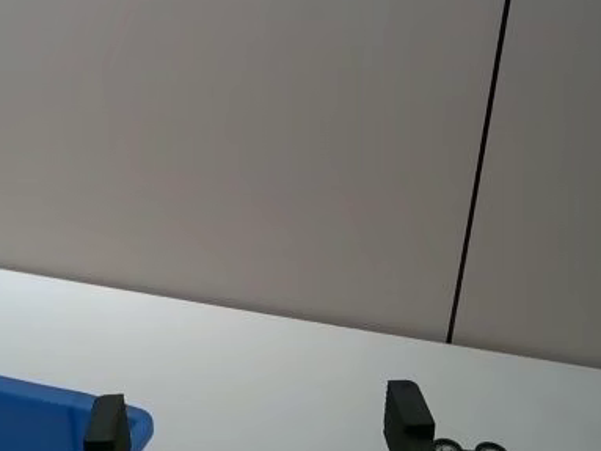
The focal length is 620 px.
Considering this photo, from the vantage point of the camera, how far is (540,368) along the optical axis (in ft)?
1.83

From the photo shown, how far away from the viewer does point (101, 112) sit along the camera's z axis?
1.932 feet

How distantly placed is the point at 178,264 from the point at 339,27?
0.28 metres

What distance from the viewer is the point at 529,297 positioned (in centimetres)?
55.9

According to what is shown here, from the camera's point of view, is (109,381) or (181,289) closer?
(109,381)

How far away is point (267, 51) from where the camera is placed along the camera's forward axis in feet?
1.76

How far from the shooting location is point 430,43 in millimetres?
507

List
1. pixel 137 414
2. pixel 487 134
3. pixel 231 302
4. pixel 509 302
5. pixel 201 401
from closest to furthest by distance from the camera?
pixel 137 414
pixel 201 401
pixel 487 134
pixel 509 302
pixel 231 302

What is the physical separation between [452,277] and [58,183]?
40.3 cm

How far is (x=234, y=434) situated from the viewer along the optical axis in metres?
0.45

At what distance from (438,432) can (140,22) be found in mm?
427

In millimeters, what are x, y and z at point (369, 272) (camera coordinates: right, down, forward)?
(63, 44, 585)

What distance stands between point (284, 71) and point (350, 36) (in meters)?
0.06

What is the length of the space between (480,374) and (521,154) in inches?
7.37

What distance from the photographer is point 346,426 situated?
1.529ft

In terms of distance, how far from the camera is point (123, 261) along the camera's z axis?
643mm

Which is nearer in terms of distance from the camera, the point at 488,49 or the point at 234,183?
the point at 488,49

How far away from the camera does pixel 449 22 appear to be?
49.8 centimetres

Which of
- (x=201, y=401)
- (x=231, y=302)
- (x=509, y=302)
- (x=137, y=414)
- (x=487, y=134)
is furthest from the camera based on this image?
(x=231, y=302)

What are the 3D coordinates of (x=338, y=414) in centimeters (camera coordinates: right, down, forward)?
(2.9, 14.6, 47.9)

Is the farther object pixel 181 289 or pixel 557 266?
pixel 181 289

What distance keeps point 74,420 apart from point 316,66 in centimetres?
34.1

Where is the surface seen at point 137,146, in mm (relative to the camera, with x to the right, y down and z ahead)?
(-159, -77, 593)
